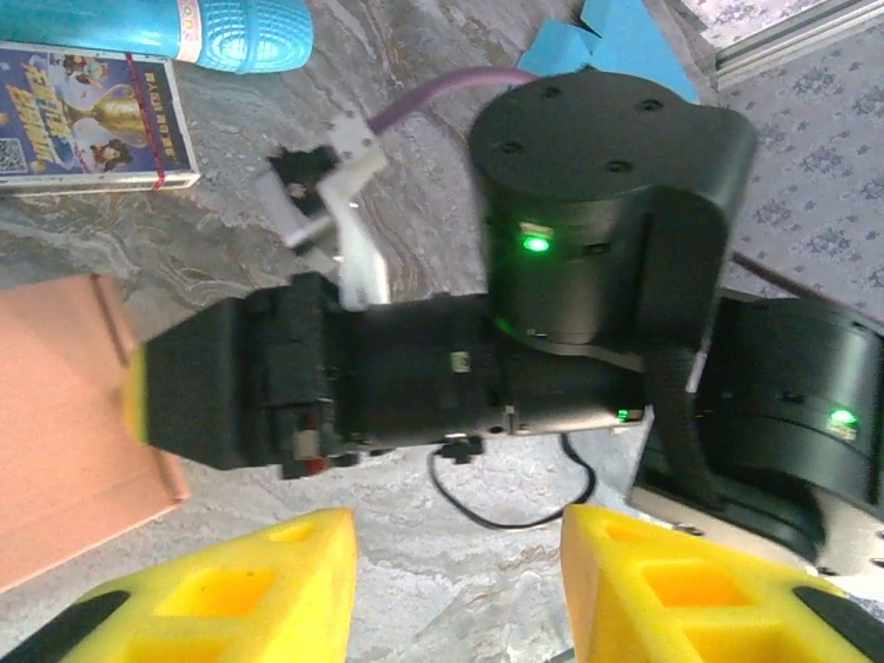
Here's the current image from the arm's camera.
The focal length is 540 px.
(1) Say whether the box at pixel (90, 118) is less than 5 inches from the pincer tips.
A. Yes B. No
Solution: B
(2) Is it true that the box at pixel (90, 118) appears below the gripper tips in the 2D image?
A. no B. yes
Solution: A
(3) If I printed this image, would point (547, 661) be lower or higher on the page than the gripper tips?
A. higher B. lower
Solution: B
